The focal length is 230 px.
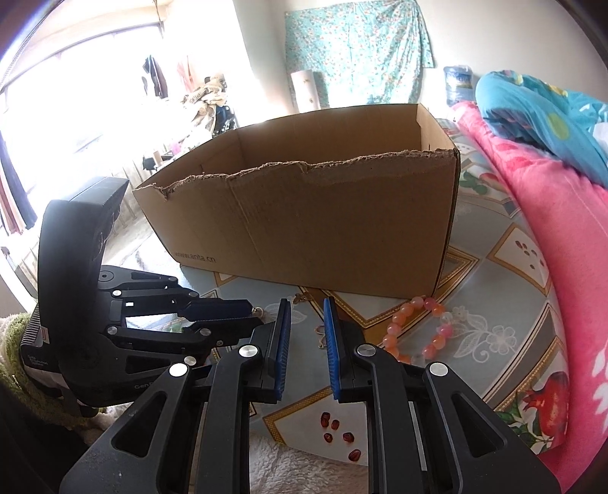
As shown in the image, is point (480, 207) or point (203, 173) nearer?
point (480, 207)

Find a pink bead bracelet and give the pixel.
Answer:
(415, 327)

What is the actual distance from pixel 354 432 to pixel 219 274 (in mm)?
203

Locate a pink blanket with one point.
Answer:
[550,247]

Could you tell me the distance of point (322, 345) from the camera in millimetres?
158

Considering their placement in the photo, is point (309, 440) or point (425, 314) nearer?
point (309, 440)

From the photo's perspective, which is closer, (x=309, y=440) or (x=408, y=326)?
(x=309, y=440)

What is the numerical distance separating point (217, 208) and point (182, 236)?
8.3cm

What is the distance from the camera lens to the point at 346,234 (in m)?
0.148

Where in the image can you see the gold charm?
(322,334)

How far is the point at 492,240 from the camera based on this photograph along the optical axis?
0.172 meters

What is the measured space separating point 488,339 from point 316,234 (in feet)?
0.462

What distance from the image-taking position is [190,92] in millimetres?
1802

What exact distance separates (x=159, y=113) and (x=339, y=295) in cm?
297.0

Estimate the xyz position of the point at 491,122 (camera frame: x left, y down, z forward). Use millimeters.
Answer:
(-371, -264, 316)

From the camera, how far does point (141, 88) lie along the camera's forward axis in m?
1.531

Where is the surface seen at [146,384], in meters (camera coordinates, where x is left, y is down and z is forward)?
(0.079, 0.064, 0.078)

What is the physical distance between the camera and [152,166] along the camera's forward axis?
5.254 ft

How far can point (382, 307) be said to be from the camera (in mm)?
172

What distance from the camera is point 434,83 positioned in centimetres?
140.9
